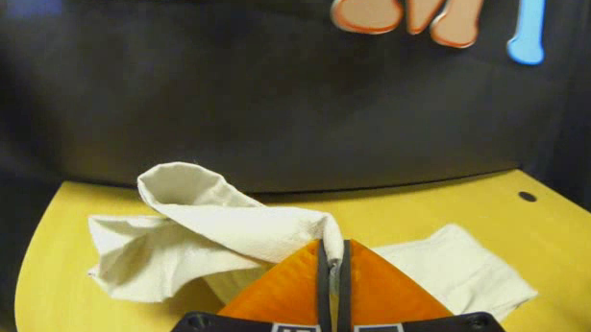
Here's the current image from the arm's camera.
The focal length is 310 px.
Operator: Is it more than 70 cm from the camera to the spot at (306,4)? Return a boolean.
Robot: false
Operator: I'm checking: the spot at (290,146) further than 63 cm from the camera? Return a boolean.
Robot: false
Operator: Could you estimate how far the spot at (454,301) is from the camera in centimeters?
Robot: Its depth is about 31.7 cm.
